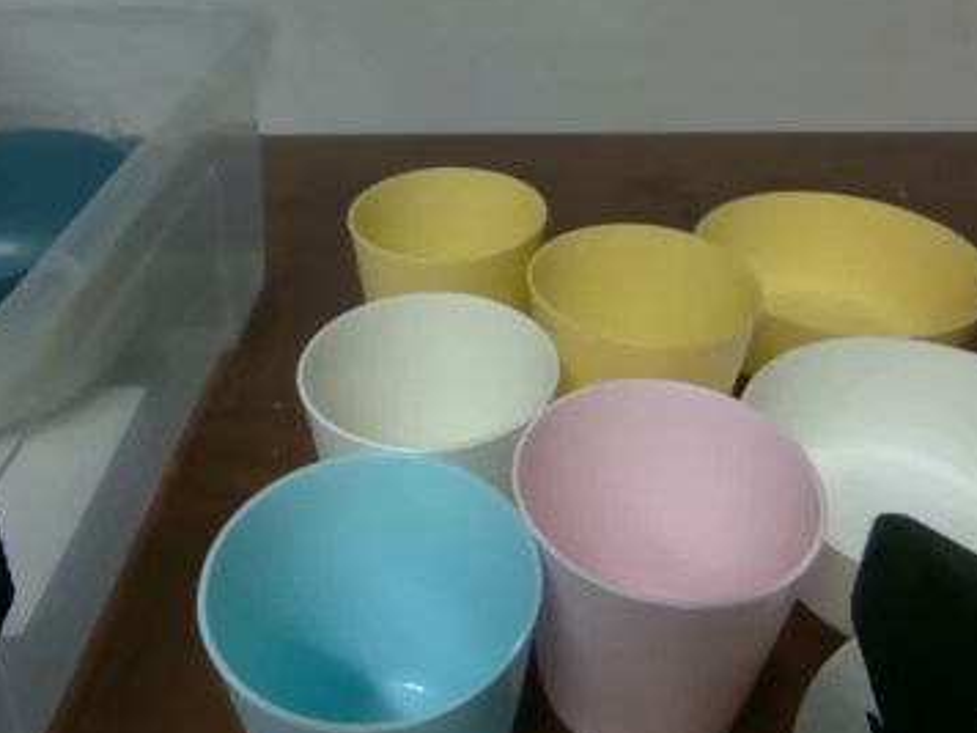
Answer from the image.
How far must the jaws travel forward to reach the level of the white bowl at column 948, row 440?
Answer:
0.195 m
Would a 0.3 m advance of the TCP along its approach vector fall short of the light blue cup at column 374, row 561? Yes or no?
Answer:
No
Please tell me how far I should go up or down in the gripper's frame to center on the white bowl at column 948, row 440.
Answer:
Down 0.124 m
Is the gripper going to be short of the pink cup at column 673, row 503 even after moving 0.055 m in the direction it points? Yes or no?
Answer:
Yes
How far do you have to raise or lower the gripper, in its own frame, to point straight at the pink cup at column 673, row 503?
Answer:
Down 0.103 m
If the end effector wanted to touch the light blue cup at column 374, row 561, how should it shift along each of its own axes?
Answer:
Left 0.012 m, then down 0.107 m, then forward 0.115 m
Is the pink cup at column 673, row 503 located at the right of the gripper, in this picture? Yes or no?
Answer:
Yes
